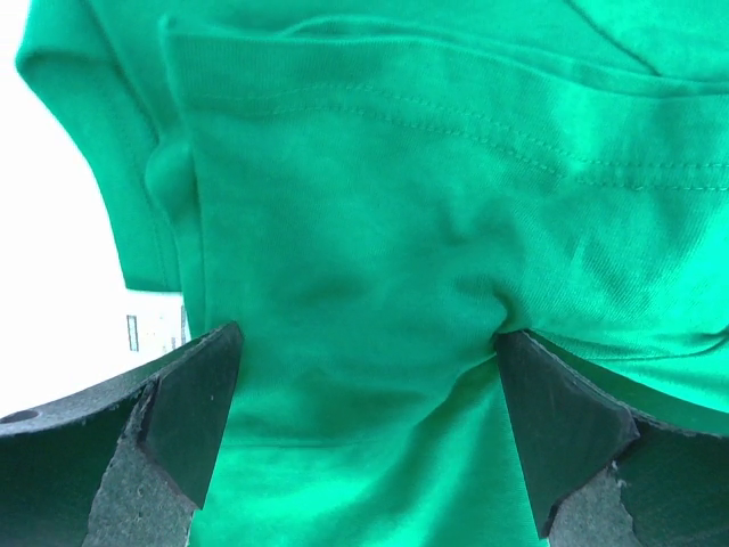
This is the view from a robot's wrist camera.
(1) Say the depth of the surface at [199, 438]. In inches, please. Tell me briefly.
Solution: 4.5 in.
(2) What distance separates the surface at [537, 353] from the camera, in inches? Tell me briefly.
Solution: Maybe 4.4 in.
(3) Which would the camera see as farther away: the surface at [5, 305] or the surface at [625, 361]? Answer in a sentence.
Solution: The surface at [5, 305] is deeper.
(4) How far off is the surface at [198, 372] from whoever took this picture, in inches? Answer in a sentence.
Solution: Its depth is about 4.5 in.
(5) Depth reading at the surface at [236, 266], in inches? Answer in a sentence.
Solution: That's 5.4 in.
